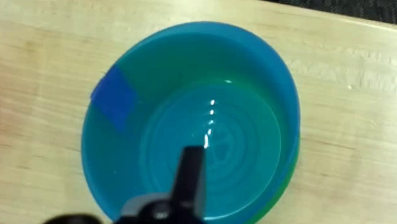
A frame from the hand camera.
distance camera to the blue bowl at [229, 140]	27.6 centimeters
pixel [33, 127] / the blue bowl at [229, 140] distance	13.7 centimeters
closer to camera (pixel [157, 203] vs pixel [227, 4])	pixel [157, 203]
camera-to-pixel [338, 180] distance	29.5 centimeters
